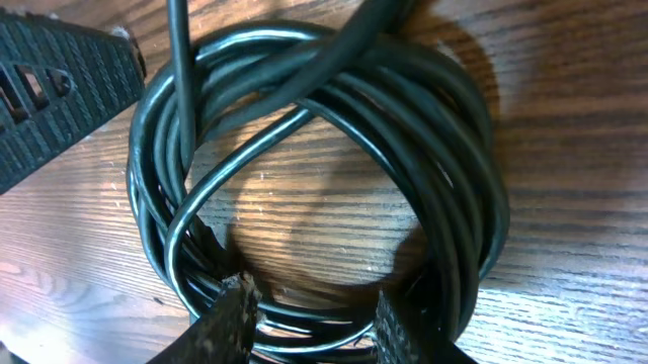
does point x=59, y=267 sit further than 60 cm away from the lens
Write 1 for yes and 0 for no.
0
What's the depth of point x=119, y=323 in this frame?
~24.8 cm
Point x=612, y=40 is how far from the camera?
~5.5 cm
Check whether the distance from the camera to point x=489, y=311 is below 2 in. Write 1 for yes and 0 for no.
0
